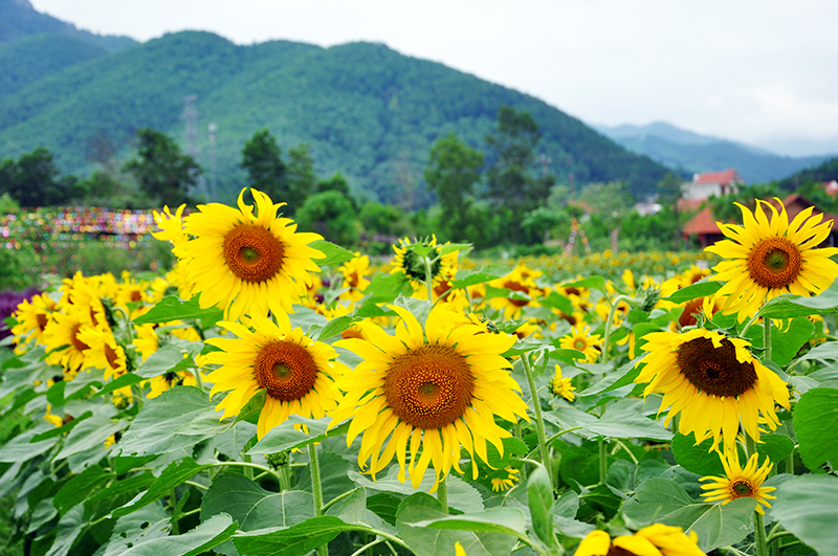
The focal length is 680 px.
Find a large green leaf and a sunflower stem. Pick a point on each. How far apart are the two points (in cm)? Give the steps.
Large green leaf: pixel (455, 488), depth ~ 77.0 cm
Sunflower stem: pixel (537, 417), depth ~ 77.7 cm
Offset in the image plane ~ 12.4 cm
Depth offset = 77.7 - 77.0 = 0.7 cm
Total distance = sqrt(offset in the image plane**2 + depth offset**2) = sqrt(12.4**2 + 0.7**2) = 12.4 cm
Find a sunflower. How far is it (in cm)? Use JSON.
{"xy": [428, 393], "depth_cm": 75.8}
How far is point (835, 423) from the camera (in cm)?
74.8
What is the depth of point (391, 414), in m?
0.760
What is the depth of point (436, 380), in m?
0.756
